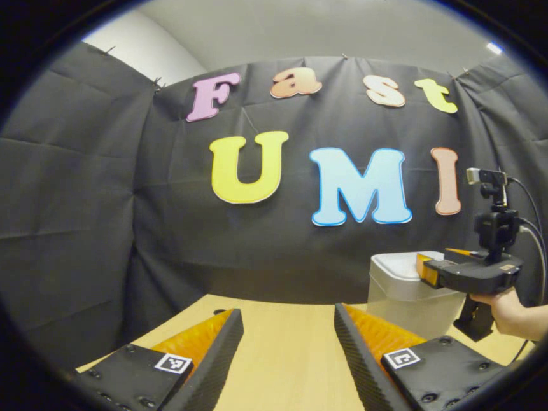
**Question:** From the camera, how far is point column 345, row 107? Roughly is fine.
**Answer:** 84 centimetres.

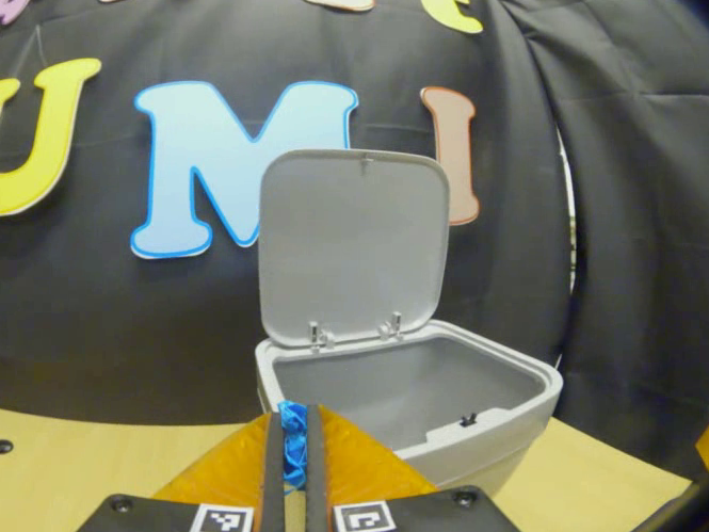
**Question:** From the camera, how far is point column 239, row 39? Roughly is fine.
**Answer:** 52 centimetres.

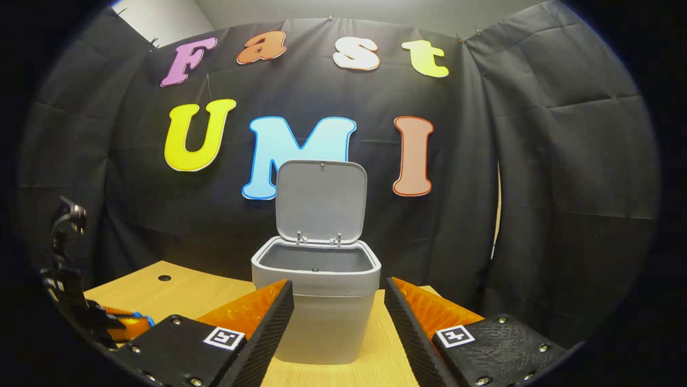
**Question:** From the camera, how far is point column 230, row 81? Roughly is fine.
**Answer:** 64 centimetres.

